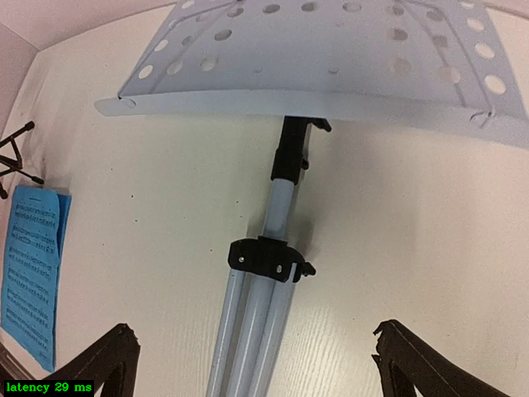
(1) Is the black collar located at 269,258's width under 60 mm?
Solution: yes
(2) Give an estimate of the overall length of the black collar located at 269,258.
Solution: roughly 73 mm
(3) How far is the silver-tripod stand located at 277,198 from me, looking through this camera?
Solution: roughly 235 mm
